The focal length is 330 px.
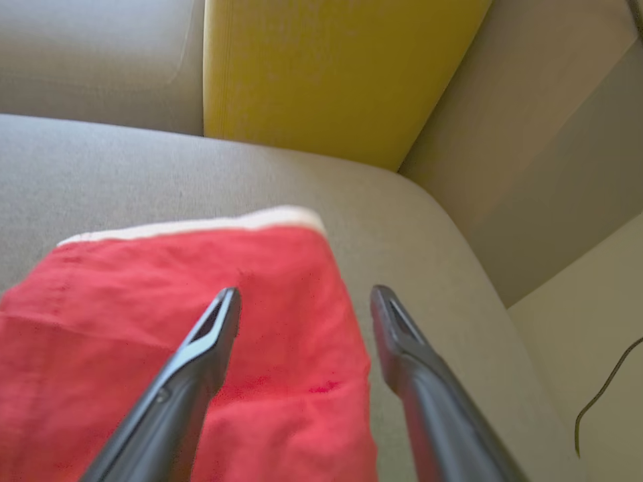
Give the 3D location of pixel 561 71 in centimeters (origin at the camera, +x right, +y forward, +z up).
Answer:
(24.2, 35.5, 17.1)

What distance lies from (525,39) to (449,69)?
8.0 cm

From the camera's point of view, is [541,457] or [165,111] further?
[165,111]

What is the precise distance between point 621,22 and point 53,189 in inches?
19.88

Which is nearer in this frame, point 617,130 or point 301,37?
point 617,130

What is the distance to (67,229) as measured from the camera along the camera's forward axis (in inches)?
8.95

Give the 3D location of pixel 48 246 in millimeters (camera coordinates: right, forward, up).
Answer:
(-188, 213, -3)

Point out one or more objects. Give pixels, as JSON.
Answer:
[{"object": "black cable", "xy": [617, 367]}, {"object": "garment", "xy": [137, 314]}]

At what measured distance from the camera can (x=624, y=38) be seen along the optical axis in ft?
1.000

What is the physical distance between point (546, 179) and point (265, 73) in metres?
0.349

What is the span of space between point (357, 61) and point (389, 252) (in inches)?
9.16

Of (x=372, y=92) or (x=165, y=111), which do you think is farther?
(x=165, y=111)

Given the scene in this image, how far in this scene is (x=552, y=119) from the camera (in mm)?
366

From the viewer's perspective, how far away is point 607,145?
33.7 cm

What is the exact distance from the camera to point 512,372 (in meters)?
0.256

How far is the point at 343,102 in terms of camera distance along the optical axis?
0.431 metres

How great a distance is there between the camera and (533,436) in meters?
0.221

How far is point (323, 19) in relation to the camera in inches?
14.74
